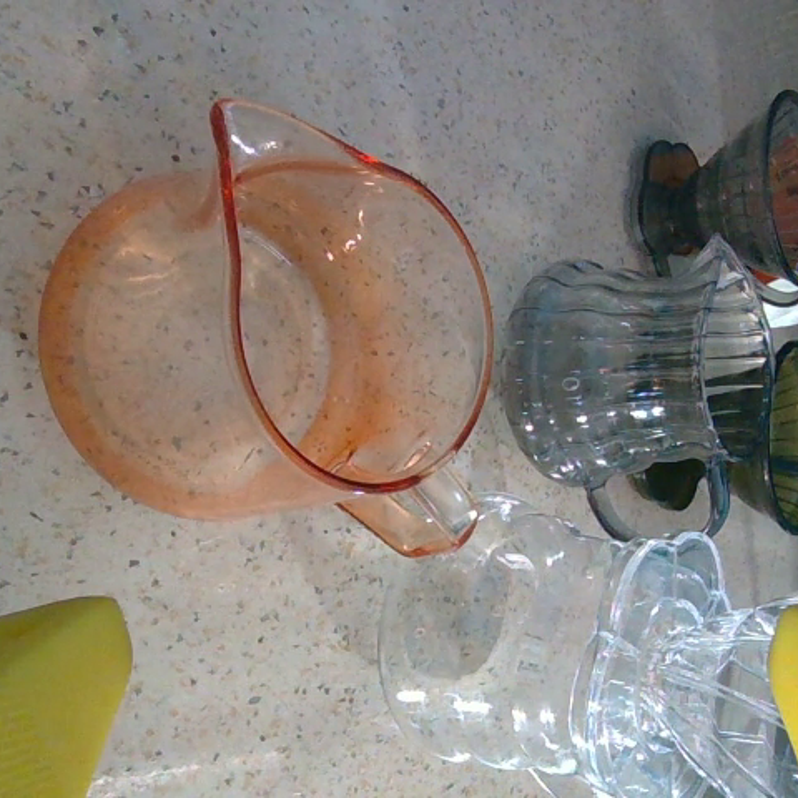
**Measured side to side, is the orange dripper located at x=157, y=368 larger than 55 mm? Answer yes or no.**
yes

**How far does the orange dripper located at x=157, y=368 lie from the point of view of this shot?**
around 195 mm

